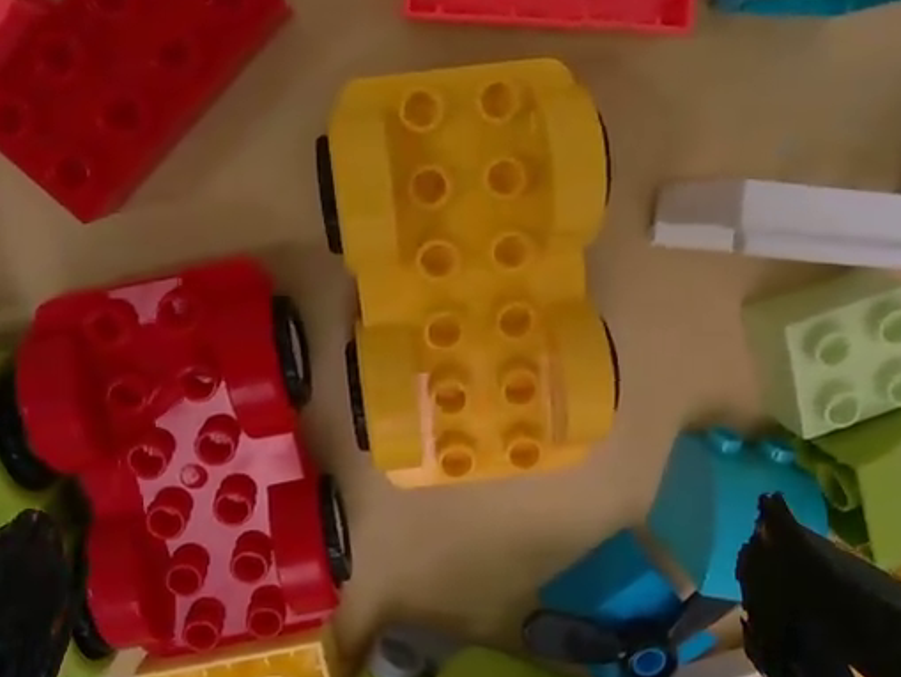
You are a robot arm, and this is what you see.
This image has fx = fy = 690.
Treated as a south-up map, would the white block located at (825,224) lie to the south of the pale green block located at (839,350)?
Yes
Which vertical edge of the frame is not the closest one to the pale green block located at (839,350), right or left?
Left
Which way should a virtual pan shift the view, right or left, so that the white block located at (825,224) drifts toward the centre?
Right
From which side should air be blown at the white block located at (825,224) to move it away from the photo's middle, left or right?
Left
